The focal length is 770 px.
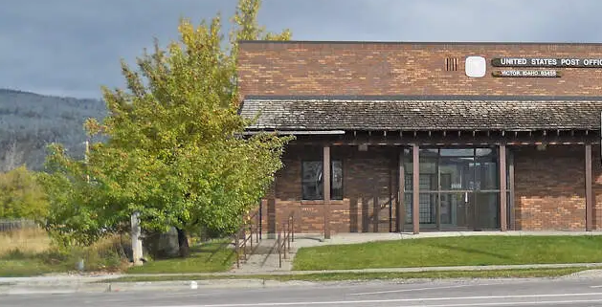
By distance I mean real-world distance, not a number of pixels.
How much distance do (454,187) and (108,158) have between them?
1312cm

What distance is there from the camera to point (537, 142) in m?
25.9

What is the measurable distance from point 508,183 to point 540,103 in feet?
10.3

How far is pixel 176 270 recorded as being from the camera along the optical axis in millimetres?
18949

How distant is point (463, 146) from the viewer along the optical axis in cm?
2747

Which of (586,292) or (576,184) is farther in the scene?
(576,184)

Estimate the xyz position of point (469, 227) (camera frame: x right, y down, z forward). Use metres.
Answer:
(6.10, 2.67, 27.85)

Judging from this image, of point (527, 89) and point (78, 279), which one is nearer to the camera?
point (78, 279)

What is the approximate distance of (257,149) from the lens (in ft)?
71.9

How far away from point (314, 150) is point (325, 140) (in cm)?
185

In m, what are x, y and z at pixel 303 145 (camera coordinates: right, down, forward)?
(0.10, -0.27, 27.23)

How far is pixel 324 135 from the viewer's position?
83.4 feet

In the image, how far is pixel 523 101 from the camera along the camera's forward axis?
27.9 m

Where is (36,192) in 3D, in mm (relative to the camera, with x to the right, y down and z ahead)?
(-20620, 3060, 61220)

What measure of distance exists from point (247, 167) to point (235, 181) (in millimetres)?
674

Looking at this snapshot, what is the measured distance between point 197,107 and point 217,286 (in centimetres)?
606

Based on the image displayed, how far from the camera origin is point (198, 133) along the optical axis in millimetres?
21525

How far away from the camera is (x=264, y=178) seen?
22.0m

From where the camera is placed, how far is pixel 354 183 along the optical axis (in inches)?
1087

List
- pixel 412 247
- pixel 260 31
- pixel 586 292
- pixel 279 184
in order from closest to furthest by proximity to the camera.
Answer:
pixel 586 292, pixel 412 247, pixel 279 184, pixel 260 31

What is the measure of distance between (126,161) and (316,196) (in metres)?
9.45

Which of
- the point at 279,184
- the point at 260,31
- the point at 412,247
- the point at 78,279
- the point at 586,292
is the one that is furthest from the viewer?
the point at 260,31

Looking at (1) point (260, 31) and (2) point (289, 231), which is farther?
(1) point (260, 31)
